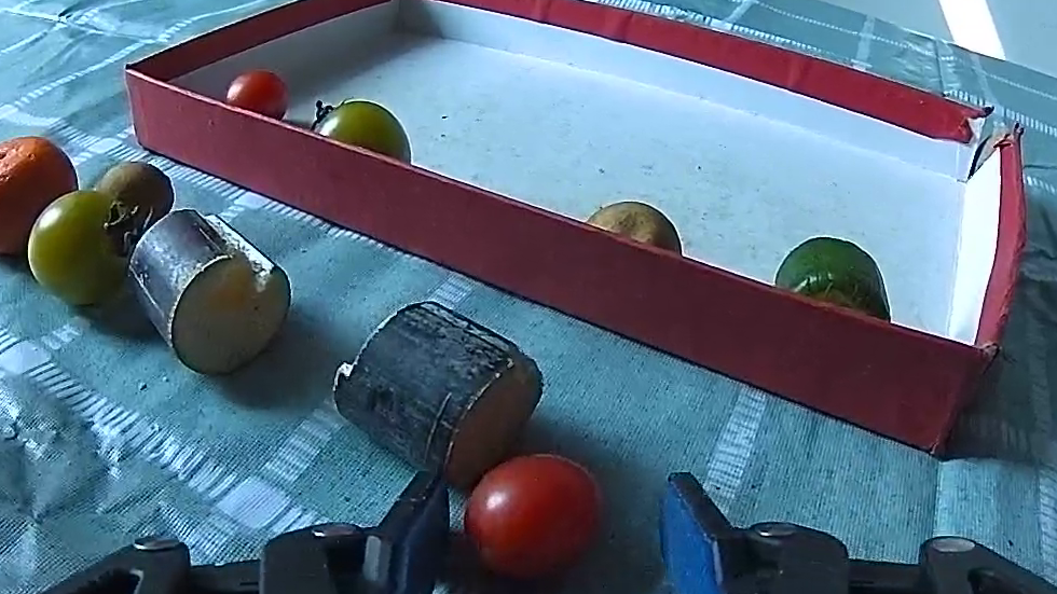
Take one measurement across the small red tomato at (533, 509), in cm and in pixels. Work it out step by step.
Real span: about 2.5 cm
Endpoints: (533, 454), (533, 581)
Span in the image = 581 - 454 = 127 px
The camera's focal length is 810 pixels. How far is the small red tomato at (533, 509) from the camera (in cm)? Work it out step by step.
Depth = focal length * real span / span in the image = 810 * 2.5 / 127 = 15.9 cm
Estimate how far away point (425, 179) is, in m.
0.223
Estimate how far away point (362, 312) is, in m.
0.223
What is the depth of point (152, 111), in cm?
27.6
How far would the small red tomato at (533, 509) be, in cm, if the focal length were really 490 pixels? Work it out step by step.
Depth = focal length * real span / span in the image = 490 * 2.5 / 127 = 9.6 cm
